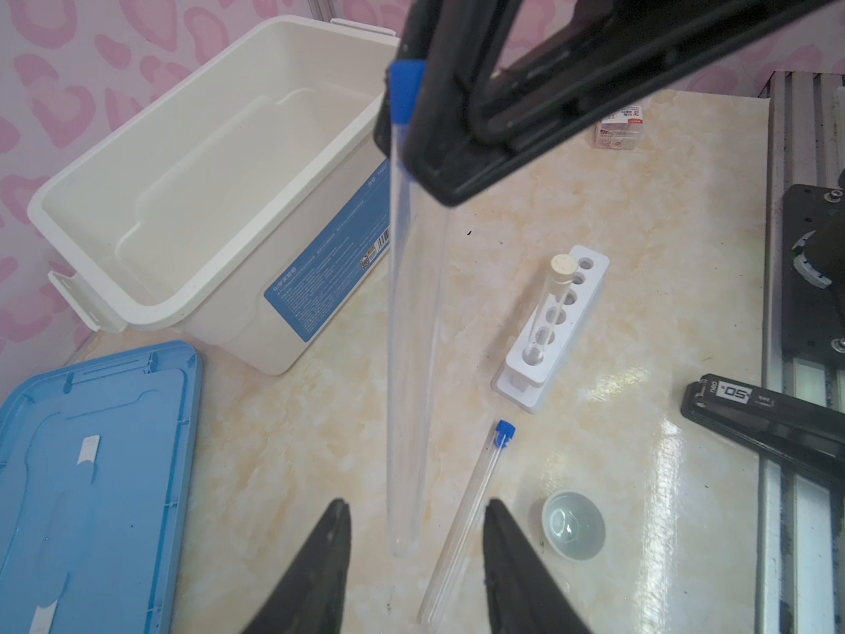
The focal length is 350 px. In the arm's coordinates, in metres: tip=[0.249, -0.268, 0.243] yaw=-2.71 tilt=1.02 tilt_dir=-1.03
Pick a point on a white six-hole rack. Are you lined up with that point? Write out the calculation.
White six-hole rack: pixel (524, 379)
Spot straight below the gripper: (456, 537)
Gap right in the picture ≈ 0.068 m
Gap up in the picture ≈ 0.106 m
Picture right, in the arm's axes = (cos(yaw), sin(yaw)) = (cos(-2.71), sin(-2.71)) = (-0.908, -0.418)
Picture up, in the arm's axes = (-sin(yaw), cos(yaw)) = (0.418, -0.908)
Move = gap right × picture right + gap up × picture up = 0.068 × (-0.908, -0.418) + 0.106 × (0.418, -0.908) = (-0.017, -0.125) m
Target = tip + move = (0.249, -0.268) + (-0.017, -0.125) = (0.232, -0.393) m
Distance to move = √((-0.017)² + (-0.125)²) = 0.126 m
Lined up (within 0.02 m)? 0.126 ≥ 0.02, so no
